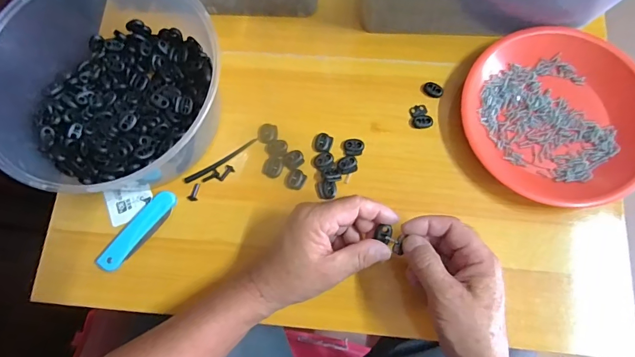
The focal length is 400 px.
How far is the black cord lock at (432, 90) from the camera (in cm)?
44.7
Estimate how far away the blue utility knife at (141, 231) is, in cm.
41.7
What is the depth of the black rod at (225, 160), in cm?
44.1
